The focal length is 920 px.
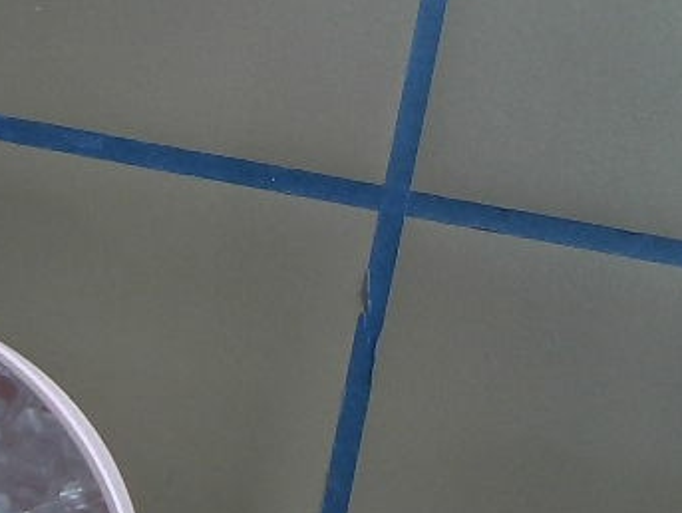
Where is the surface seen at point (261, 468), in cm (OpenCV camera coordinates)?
(-3.0, 8.1, 35.0)

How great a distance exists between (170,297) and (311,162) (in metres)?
0.076

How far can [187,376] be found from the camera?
1.156 feet

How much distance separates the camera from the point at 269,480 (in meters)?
0.349

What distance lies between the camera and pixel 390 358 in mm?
352

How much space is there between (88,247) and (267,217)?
0.232 feet

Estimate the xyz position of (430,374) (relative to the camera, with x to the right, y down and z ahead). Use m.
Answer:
(0.034, 0.045, 0.351)

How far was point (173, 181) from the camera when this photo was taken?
357mm

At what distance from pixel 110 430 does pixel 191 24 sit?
0.529 ft

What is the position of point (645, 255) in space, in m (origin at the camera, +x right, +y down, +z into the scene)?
(0.116, 0.000, 0.352)

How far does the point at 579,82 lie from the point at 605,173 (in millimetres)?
37

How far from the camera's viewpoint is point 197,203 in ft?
1.170

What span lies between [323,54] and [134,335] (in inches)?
5.17

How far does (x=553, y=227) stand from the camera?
35.3cm

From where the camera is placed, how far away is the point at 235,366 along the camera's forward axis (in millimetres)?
352

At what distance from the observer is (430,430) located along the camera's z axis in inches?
13.76

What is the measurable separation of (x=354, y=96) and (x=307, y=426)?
129 mm

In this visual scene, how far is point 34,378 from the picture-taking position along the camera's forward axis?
259mm
